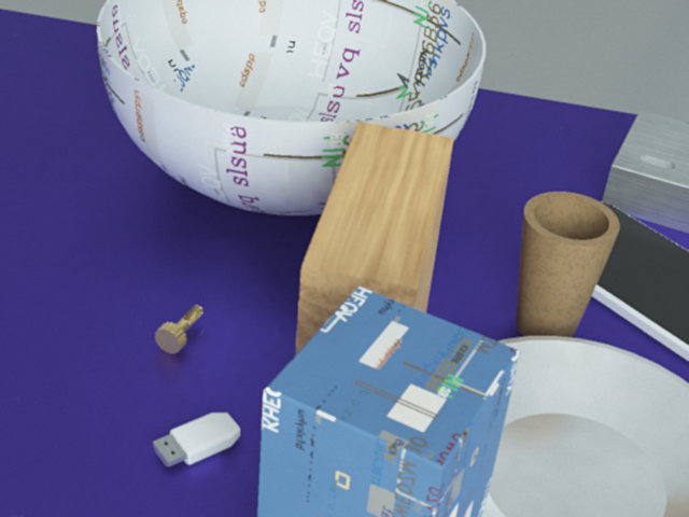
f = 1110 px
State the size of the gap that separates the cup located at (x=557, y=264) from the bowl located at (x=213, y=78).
about 67 millimeters
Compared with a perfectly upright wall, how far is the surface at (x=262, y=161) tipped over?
about 7°
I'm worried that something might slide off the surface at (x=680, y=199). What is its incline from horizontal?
about 90°
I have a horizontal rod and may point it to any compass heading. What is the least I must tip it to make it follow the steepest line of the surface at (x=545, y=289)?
about 83°
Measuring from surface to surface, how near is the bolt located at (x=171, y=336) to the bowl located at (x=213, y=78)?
about 65 millimeters
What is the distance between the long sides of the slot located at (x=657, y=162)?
about 10 millimeters
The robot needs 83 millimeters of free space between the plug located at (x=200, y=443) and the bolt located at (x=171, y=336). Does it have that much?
nope
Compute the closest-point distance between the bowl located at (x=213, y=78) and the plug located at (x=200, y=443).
about 126 millimeters
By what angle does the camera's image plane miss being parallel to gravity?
about 37°
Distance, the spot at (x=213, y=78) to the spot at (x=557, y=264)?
about 289 millimeters
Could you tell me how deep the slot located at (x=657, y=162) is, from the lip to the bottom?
about 3 millimeters
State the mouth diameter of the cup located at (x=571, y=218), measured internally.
about 36 millimeters
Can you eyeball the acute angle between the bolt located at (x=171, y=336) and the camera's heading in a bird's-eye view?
about 22°
